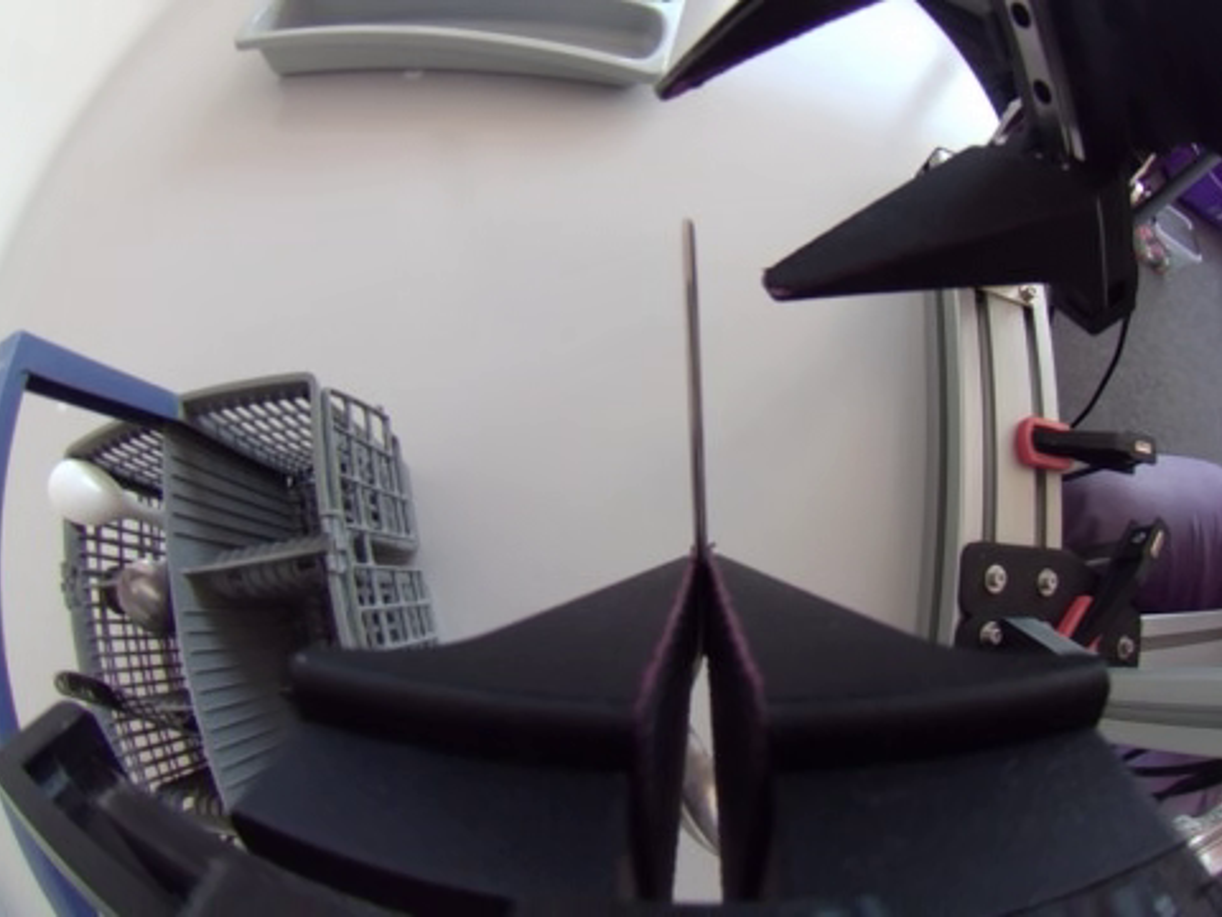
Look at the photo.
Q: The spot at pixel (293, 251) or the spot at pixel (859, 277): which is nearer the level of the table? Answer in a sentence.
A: Of the spot at pixel (293, 251) and the spot at pixel (859, 277), the spot at pixel (293, 251) is lower.
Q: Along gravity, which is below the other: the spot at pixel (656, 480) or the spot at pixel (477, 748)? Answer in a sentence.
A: The one that's lower is the spot at pixel (656, 480).
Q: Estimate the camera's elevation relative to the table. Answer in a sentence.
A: The camera is 29.2 cm above the table.
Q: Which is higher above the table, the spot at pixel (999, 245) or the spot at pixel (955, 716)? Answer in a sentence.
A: The one that's higher is the spot at pixel (955, 716).
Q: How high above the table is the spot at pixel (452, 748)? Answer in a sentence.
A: Measured up from the table, the spot at pixel (452, 748) is at 24.5 cm.
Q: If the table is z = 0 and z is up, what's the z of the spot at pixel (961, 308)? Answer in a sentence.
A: Measured up from the table, the spot at pixel (961, 308) is at 3.8 cm.
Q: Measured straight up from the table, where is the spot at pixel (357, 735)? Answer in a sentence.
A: Relative to the table, the height of the spot at pixel (357, 735) is 24.4 cm.
